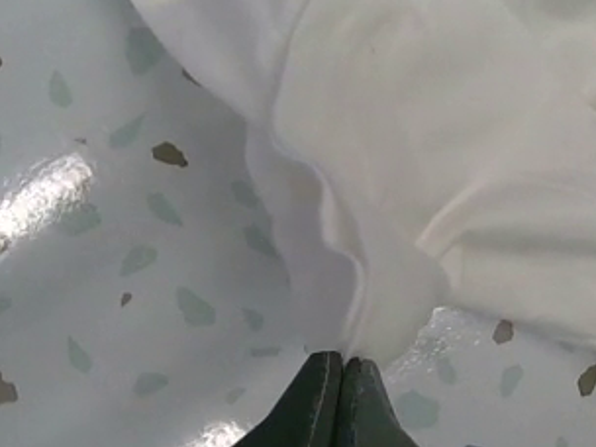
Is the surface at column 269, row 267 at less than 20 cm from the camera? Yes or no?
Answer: No
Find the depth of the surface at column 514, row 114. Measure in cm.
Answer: Around 25.6 cm.
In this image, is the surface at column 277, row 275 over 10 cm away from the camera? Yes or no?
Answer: Yes
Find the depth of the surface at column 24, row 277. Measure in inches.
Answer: The camera is 10.6 in from the surface at column 24, row 277.
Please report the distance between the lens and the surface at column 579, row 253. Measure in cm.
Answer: Depth: 26.3 cm.
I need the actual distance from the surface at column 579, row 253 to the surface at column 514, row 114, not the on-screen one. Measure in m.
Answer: Straight line: 0.055 m.
